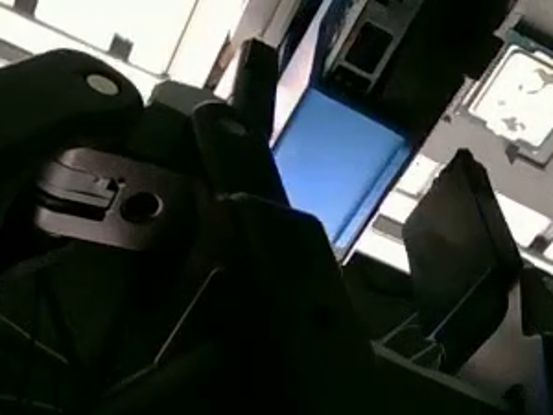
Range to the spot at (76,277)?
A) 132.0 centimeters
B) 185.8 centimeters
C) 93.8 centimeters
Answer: A
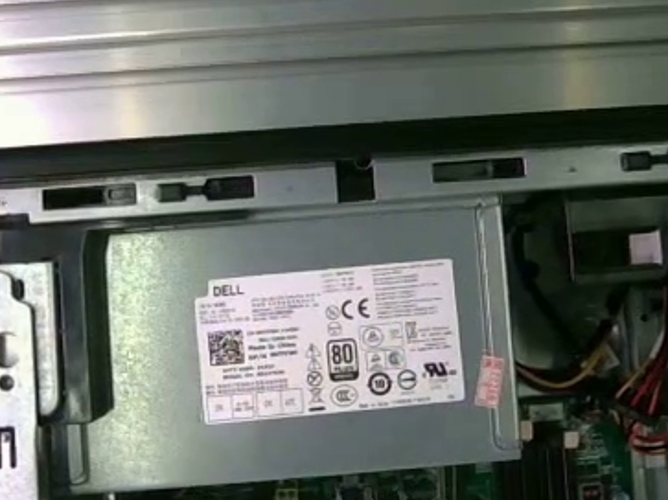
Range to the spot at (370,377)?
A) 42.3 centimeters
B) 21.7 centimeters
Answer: B
